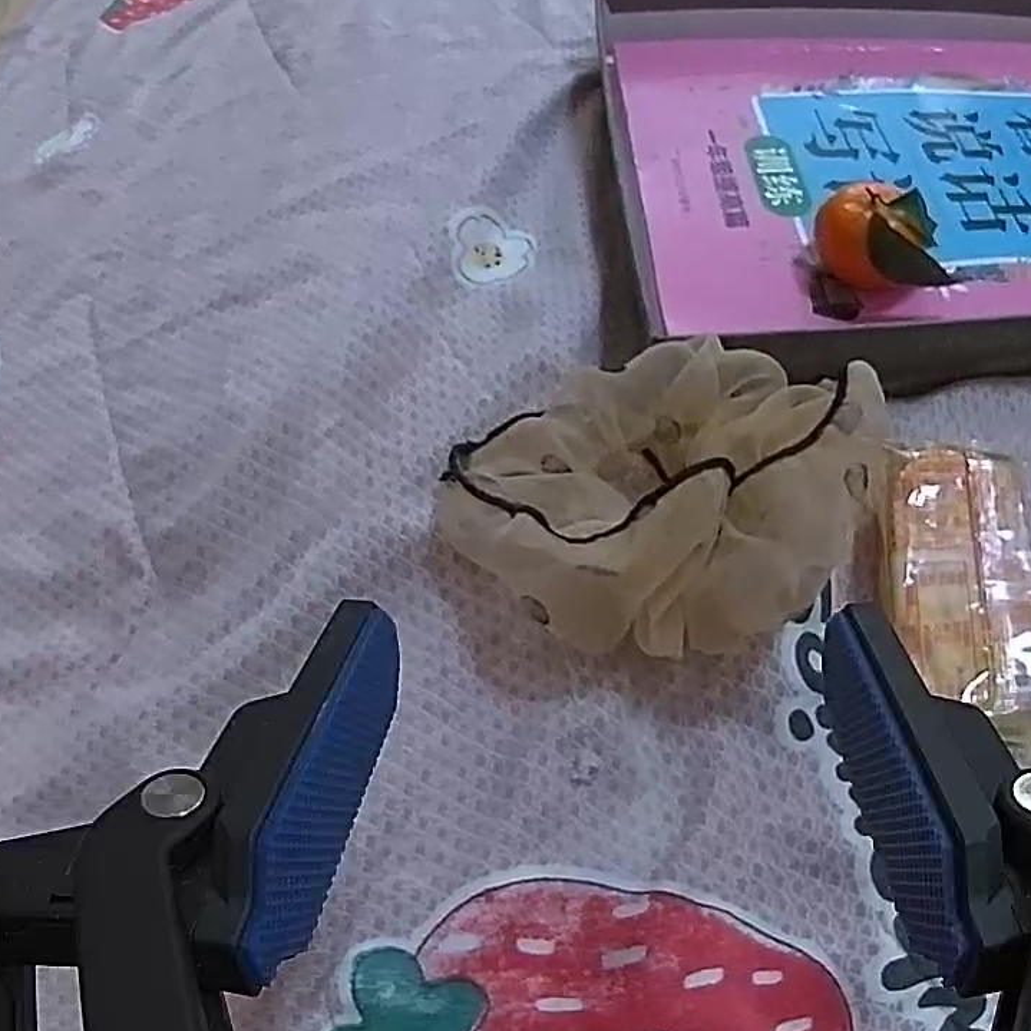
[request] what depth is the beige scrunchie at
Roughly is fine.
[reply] The camera is separated from the beige scrunchie by 192 mm.
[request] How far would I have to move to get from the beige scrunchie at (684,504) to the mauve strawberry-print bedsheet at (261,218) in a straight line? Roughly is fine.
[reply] A string stretched from the beige scrunchie at (684,504) to the mauve strawberry-print bedsheet at (261,218) would measure 217 mm.
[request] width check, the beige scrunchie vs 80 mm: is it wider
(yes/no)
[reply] yes
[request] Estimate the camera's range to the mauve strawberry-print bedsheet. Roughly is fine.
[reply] From the lens, the mauve strawberry-print bedsheet is about 318 mm away.
